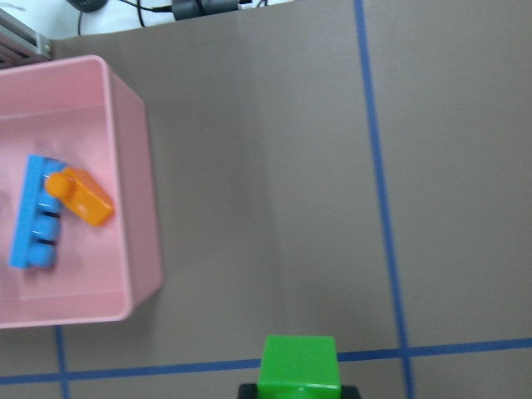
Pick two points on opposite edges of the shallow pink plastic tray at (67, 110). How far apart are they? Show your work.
Physical size ≈ 24.6 cm
Opposite edges: (65, 60), (82, 322)
Apparent size = √((82 − 65)² + (322 − 60)²) = 263 px
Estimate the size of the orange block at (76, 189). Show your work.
Physical size ≈ 7.3 cm
Opposite edges: (55, 173), (111, 215)
Apparent size = √((111 − 55)² + (215 − 173)²) = 70 px
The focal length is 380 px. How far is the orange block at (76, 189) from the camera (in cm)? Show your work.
Depth = focal length × physical size / apparent size = 380 × 7.3 / 70 = 39.6 cm
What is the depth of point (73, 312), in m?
0.384
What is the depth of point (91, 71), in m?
0.379
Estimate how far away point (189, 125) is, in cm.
44.9
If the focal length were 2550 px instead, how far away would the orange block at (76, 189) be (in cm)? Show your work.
Depth = focal length × physical size / apparent size = 2550 × 7.3 / 70 = 265.9 cm
